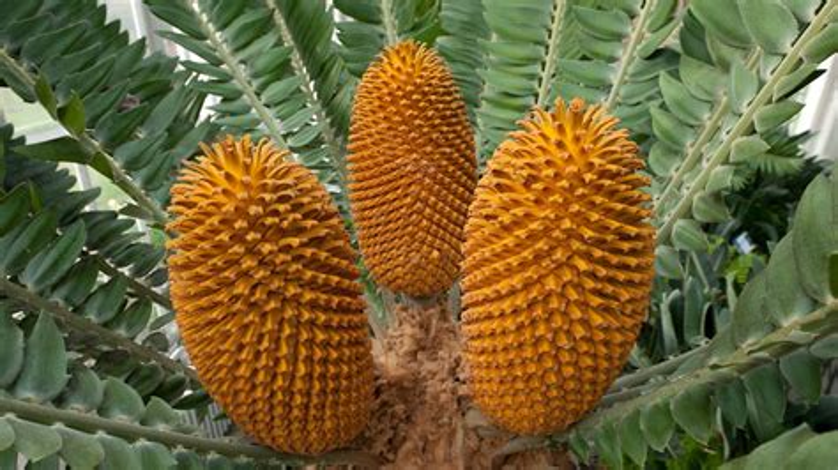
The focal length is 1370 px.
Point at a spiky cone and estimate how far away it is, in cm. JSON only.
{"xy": [556, 269], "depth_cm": 137.3}
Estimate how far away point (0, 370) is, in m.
1.44
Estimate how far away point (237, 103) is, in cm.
200.6
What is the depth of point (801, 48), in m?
1.49
